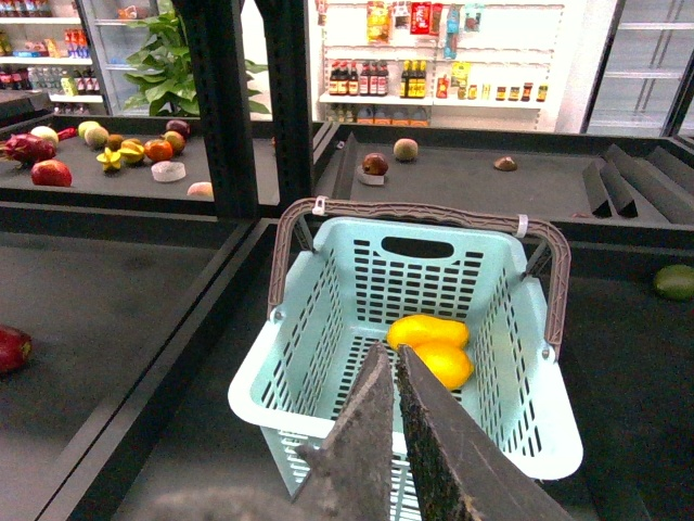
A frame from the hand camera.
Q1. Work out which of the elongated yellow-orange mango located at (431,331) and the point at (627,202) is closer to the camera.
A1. The elongated yellow-orange mango located at (431,331), it seems.

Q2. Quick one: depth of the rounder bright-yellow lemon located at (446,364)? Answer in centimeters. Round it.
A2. 59 centimetres.

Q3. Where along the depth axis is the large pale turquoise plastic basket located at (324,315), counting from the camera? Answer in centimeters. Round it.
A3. It's about 61 centimetres away.

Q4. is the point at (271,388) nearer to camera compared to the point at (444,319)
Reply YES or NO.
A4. YES

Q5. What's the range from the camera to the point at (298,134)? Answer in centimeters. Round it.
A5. 88 centimetres, roughly.

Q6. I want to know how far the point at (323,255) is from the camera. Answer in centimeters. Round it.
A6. 60 centimetres or so.

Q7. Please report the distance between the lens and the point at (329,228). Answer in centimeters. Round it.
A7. Approximately 63 centimetres.

